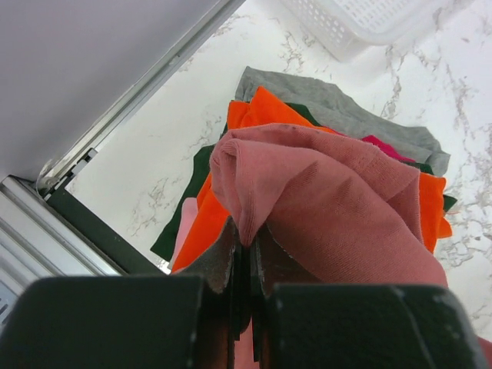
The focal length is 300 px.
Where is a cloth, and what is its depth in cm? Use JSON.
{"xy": [334, 109], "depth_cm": 40.0}
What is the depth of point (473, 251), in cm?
39.1
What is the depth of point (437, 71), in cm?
43.7
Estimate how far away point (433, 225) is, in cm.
26.2
